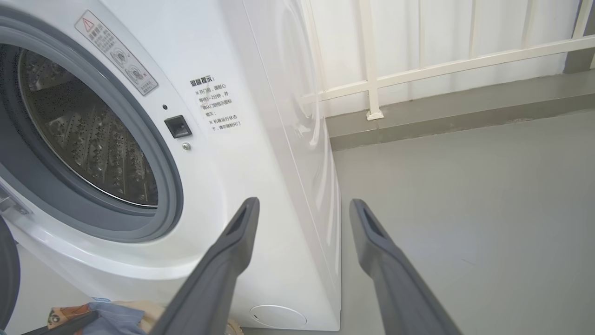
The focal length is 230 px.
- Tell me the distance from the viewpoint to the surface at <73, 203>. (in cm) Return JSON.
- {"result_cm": 36.5}
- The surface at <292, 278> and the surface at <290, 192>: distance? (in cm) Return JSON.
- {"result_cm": 14.8}
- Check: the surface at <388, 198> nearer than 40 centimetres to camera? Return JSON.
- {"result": false}
